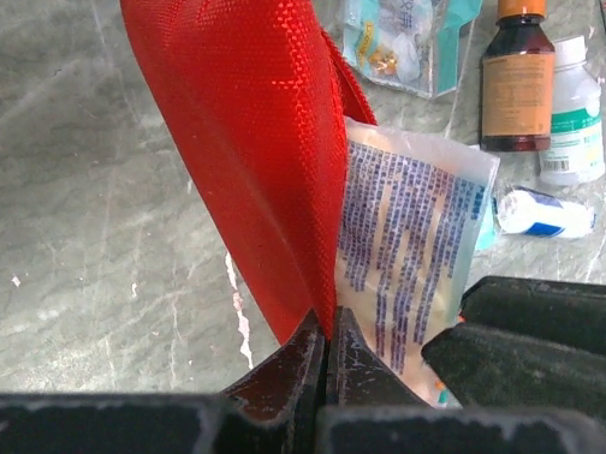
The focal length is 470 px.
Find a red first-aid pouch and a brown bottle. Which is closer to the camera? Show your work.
Red first-aid pouch: at (267, 57), depth ≈ 8.7 cm
Brown bottle: at (518, 59), depth ≈ 28.7 cm
Compare the depths: 8.7 < 28.7
Closer: red first-aid pouch
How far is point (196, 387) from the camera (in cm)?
25.4
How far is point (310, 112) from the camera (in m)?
0.09
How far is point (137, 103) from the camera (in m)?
0.21
